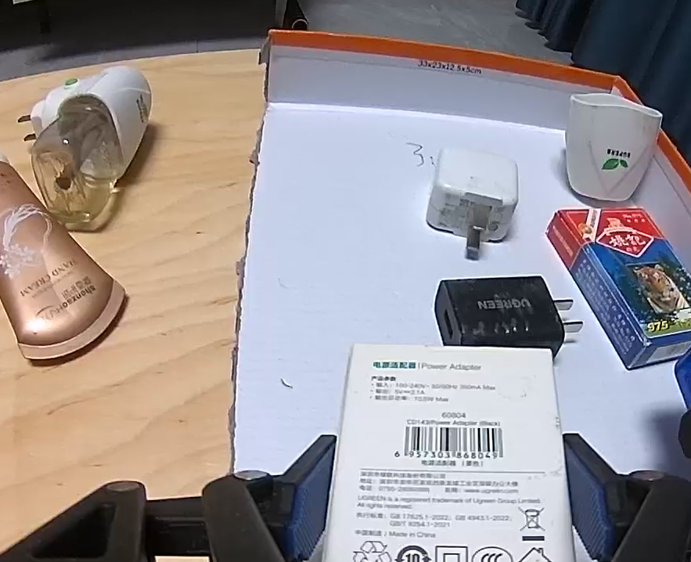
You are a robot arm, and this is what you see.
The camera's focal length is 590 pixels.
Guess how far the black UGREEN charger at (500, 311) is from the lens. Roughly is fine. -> Close to 22 cm.
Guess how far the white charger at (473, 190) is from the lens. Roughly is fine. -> Close to 26 cm.
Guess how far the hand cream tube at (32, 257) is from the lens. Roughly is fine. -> Close to 22 cm.
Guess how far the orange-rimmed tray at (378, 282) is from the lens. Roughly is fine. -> Close to 25 cm.
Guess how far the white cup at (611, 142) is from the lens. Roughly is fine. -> Close to 28 cm.
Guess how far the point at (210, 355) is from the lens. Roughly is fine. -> Close to 22 cm.
